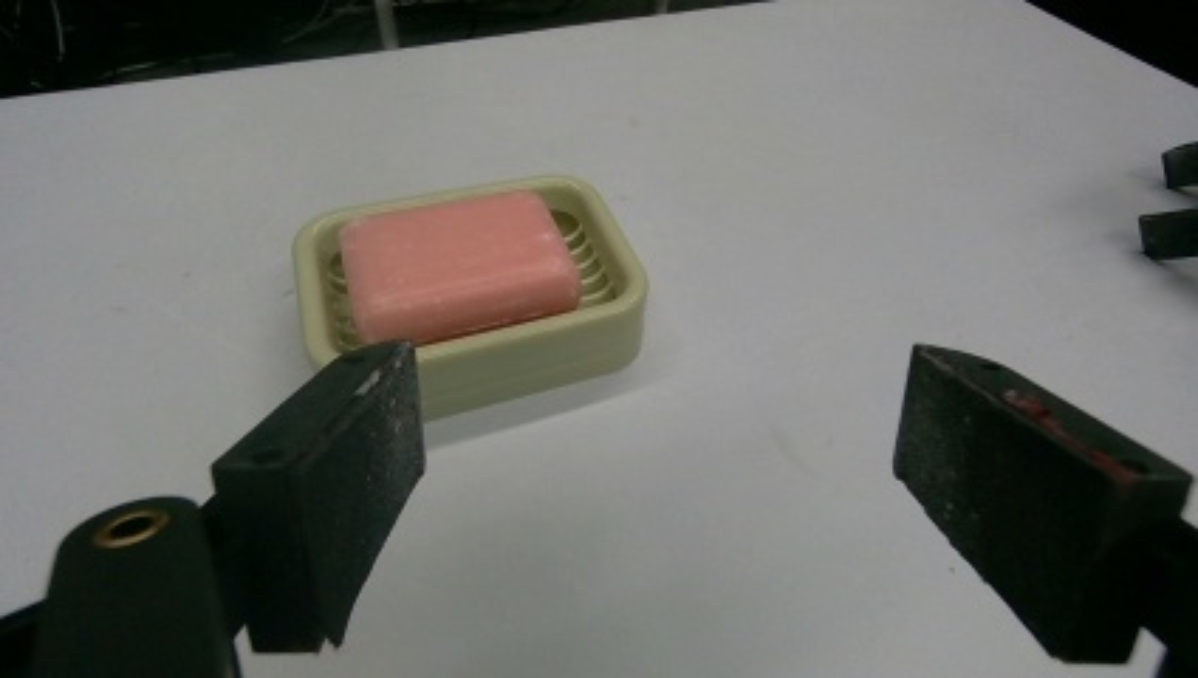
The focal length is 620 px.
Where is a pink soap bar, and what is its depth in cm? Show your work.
Pixel: (459, 266)
Edge pixels: (347, 289), (566, 246)
Size in pixels = √((566 - 347)² + (289 - 246)²) = 223 px
True size ≈ 7.5 cm
Depth = focal length × true size / size in pixels = 620 × 7.5 / 223 = 20.9 cm
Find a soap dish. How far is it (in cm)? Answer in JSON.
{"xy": [512, 360], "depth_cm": 21.3}
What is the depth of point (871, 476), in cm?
22.3
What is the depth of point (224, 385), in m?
0.223
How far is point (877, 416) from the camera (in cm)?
24.0
